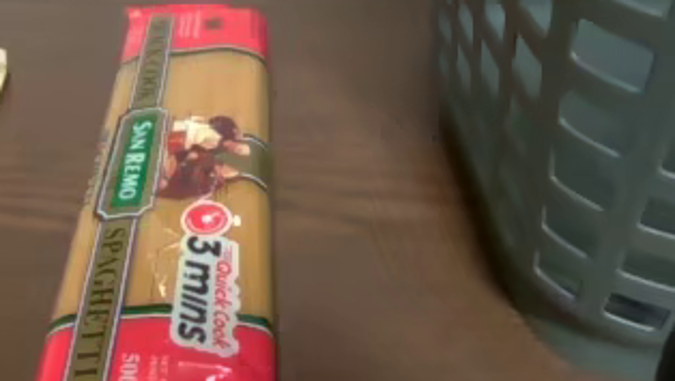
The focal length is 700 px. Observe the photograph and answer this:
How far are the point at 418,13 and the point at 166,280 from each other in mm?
295

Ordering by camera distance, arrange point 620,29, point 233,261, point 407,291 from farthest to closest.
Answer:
point 407,291, point 233,261, point 620,29

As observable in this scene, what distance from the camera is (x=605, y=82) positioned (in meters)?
0.20

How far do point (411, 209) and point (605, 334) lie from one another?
10.4 cm

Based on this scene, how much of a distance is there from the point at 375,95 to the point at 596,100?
0.709ft

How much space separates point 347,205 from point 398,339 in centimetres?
7.7

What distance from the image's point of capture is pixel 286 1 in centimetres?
49.3

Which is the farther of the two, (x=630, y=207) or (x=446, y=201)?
(x=446, y=201)

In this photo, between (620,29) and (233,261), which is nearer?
(620,29)

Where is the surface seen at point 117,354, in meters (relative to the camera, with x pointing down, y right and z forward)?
(0.057, -0.077, 0.241)

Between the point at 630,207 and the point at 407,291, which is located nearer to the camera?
the point at 630,207

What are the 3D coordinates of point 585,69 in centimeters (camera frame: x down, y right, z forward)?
(-3.4, 6.8, 20.3)

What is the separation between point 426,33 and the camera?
1.535ft

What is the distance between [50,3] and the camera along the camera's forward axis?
19.13 inches

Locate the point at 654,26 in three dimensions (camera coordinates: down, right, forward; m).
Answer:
(-0.040, 0.076, 0.178)

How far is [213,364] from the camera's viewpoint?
0.24 meters

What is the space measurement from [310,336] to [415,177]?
0.11m

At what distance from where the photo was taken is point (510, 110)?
0.26m

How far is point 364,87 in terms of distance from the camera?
42.0 centimetres

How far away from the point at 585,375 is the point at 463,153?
120 millimetres

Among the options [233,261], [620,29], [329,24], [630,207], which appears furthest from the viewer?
[329,24]

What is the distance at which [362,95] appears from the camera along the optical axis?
0.41 metres

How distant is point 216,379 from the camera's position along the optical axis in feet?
0.79
